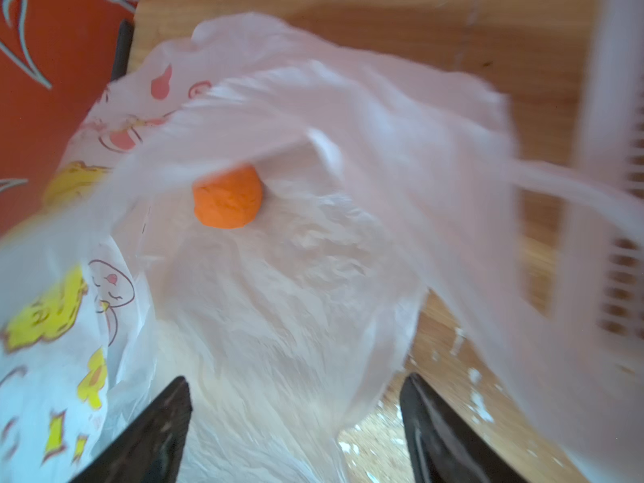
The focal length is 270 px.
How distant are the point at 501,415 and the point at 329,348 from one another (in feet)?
0.433

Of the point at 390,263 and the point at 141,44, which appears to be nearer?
the point at 390,263

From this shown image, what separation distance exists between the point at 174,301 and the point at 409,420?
333 millimetres

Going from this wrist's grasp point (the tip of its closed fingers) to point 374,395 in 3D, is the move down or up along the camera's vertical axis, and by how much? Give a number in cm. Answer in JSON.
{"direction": "down", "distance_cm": 7.5}

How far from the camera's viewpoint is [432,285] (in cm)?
21.4

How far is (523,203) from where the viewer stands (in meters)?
0.207

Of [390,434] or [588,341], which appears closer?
[588,341]

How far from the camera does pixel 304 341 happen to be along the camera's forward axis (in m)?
0.268

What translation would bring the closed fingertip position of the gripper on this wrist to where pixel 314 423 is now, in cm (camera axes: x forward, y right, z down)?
(16.5, -0.1, 11.2)

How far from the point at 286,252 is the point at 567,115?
9.43 inches

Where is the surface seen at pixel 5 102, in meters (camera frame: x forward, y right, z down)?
(0.392, -0.519, -0.212)

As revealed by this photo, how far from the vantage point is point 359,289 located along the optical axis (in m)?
0.250

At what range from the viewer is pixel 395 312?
0.237 meters

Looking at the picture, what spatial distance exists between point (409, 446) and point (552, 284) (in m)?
0.162

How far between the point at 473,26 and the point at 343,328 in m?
0.259

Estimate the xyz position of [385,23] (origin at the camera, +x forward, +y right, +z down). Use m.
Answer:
(0.257, 0.059, -0.192)

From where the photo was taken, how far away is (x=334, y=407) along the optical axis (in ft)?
0.831

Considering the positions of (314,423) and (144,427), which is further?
(314,423)

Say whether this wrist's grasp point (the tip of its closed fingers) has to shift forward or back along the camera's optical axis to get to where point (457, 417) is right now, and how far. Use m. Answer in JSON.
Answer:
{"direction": "back", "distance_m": 0.018}

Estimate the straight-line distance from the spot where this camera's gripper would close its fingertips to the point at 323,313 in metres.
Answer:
0.167

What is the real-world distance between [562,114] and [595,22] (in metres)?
0.059

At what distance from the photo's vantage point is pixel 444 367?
22.0 cm

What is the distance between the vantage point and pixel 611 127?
19.0cm

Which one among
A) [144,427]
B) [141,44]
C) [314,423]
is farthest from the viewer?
[141,44]

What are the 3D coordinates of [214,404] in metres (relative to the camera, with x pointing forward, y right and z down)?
(0.311, -0.128, 0.179)

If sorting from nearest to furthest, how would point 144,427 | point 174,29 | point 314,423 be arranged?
1. point 144,427
2. point 314,423
3. point 174,29

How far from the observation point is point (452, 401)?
216 mm
